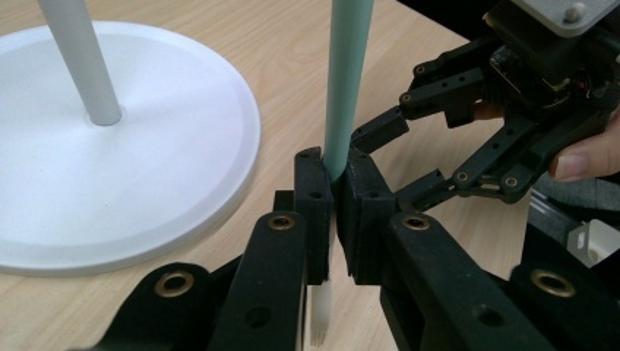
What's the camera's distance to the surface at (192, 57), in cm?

about 26.2 cm

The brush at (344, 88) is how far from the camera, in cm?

about 7.8 cm

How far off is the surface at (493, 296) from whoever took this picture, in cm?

about 5.3 cm

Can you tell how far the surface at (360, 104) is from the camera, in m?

about 0.297 m

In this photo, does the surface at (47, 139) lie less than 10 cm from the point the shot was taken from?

no

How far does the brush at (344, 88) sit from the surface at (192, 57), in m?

about 0.226 m

